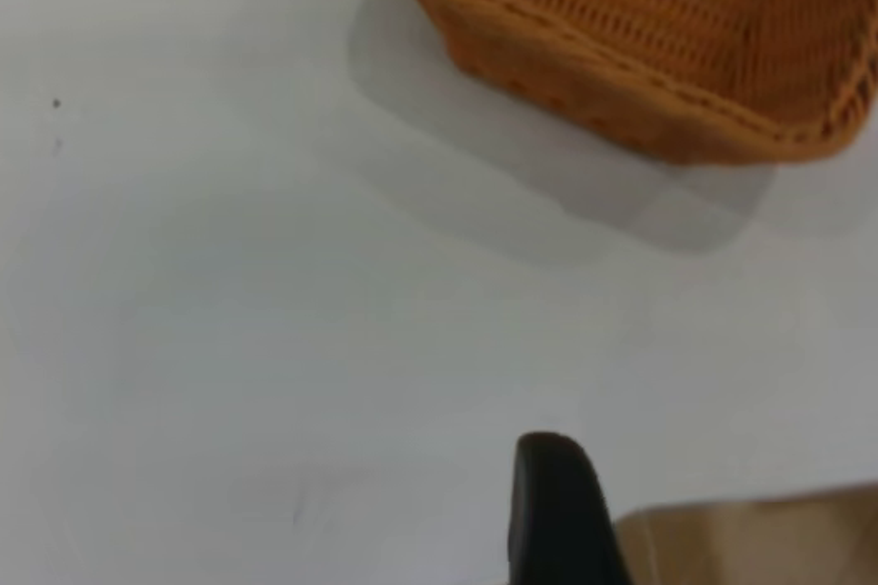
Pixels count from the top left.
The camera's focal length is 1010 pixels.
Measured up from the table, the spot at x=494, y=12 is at 9.5 centimeters.
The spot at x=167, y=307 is 0.0 centimeters above the table.
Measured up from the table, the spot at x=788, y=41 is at 3.6 centimeters.
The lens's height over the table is 41.1 centimeters.
